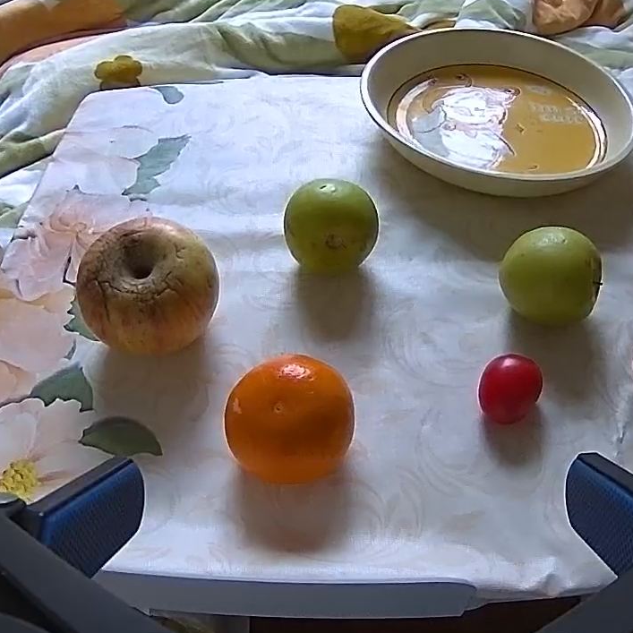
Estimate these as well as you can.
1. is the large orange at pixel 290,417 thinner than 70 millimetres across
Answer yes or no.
yes
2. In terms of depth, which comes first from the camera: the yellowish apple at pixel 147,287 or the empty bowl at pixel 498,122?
the yellowish apple
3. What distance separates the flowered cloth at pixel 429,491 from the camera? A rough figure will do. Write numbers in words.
two hundred eighty-six millimetres
